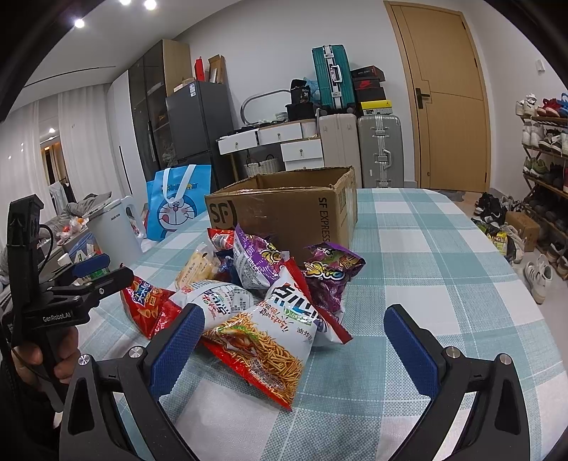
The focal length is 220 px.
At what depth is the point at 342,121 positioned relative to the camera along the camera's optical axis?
150.7 centimetres

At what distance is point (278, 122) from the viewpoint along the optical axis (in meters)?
1.807

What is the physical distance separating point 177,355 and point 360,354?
0.479ft

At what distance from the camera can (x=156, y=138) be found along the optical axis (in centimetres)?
214.6

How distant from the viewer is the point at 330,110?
60.85 inches

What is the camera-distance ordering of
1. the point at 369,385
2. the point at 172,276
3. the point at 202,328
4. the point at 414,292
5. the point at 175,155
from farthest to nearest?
the point at 175,155 > the point at 172,276 > the point at 414,292 > the point at 369,385 > the point at 202,328

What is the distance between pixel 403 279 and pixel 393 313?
16.1 cm

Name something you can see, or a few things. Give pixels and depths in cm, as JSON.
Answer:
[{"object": "open cardboard box", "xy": [284, 213], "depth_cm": 25.1}, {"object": "purple bag", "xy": [327, 280], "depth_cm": 18.9}, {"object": "noodle-snack bag", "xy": [263, 340], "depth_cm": 13.0}]

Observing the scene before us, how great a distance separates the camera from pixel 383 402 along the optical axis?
0.119m

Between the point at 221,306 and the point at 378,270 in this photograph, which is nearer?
the point at 221,306

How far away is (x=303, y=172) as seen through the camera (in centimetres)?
37.5

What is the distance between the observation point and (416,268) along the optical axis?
0.811ft

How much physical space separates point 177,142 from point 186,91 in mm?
611

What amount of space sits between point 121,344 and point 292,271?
0.240 m

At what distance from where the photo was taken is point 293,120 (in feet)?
5.509

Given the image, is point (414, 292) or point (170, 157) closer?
point (414, 292)

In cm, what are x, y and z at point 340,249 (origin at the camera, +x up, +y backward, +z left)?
(-0.3, -19.8, -4.3)

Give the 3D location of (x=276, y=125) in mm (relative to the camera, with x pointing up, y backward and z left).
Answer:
(1054, -1681, 157)
